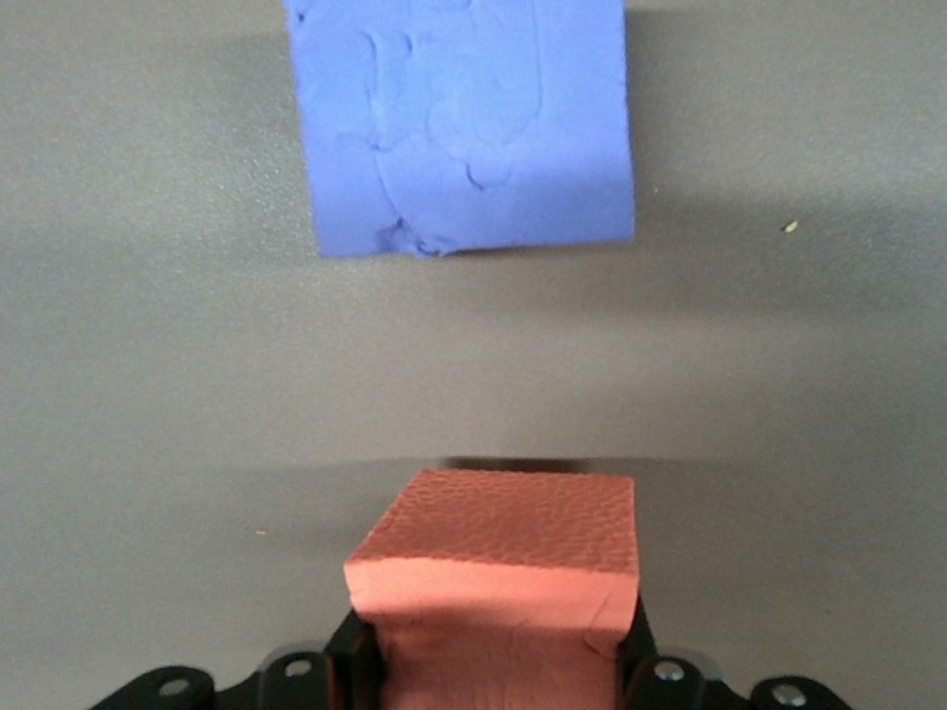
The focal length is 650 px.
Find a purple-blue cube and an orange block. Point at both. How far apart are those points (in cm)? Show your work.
Purple-blue cube: pixel (463, 115), depth ≈ 11.8 cm
Orange block: pixel (497, 628), depth ≈ 13.2 cm
Gap across the image ≈ 9.8 cm
Depth gap = 13.2 − 11.8 = 1.4 cm
Total distance = √(gap across the image² + depth gap²) = √(9.8² + 1.4²) = 9.9 cm
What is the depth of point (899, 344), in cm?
18.6
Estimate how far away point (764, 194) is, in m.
0.177
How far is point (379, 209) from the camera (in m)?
0.123
